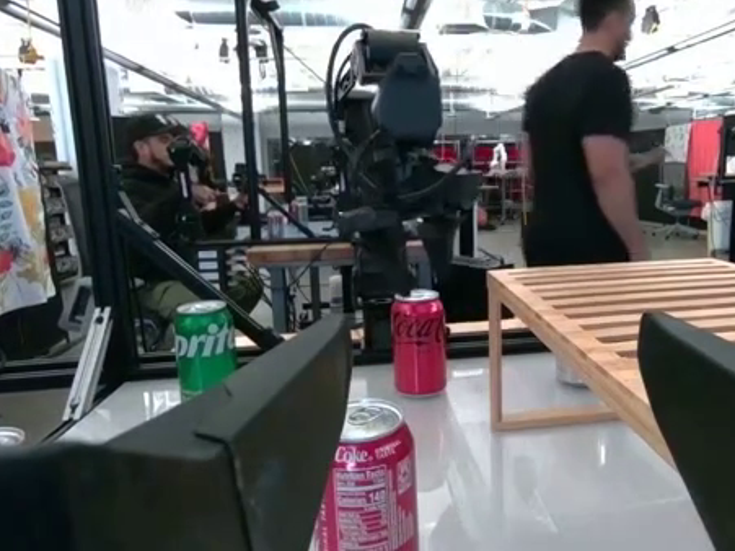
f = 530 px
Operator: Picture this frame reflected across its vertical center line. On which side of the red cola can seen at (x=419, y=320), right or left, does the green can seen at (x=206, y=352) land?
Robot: Right.
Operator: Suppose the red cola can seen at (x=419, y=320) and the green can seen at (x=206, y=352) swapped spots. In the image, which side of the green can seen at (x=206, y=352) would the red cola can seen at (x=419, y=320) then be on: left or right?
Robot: Left.
